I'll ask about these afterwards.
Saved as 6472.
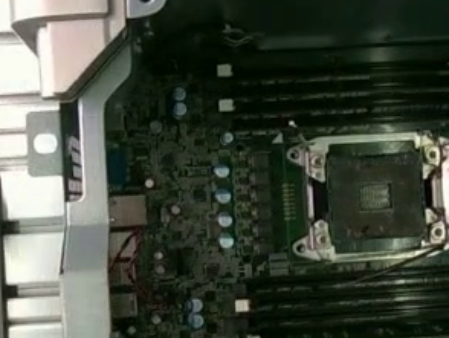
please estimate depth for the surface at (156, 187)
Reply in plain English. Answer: The depth is 14.1 in.
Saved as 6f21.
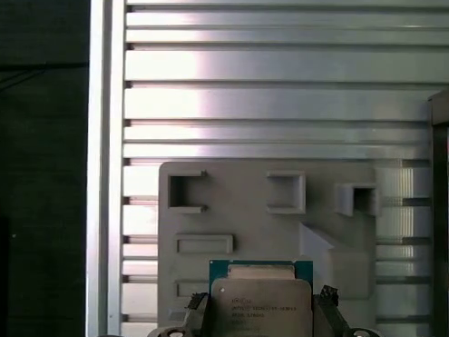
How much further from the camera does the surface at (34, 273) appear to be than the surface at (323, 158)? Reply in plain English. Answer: Just about 33.7 in.
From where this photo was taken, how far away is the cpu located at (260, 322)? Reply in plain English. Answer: Depth: 5.9 in.
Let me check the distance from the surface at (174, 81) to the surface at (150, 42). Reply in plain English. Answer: Looks like 1.9 in.
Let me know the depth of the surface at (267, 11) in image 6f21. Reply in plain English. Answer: Roughly 14.4 in from the viewpoint.
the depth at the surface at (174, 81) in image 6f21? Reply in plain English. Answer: I'd say 14.6 in.
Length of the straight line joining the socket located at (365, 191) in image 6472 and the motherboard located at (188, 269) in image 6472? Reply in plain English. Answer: They're about 4.6 in apart.
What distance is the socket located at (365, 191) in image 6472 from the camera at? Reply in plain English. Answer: Depth: 14.6 in.
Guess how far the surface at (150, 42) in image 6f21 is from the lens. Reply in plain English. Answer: Maybe 14.7 in.
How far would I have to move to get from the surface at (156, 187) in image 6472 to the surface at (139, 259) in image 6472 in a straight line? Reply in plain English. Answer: Straight line: 1.7 in.
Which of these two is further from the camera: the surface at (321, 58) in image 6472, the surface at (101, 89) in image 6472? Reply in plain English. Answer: The surface at (321, 58) in image 6472 lies farther out.
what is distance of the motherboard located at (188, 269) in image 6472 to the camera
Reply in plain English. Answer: The motherboard located at (188, 269) in image 6472 sits about 14.1 in away.
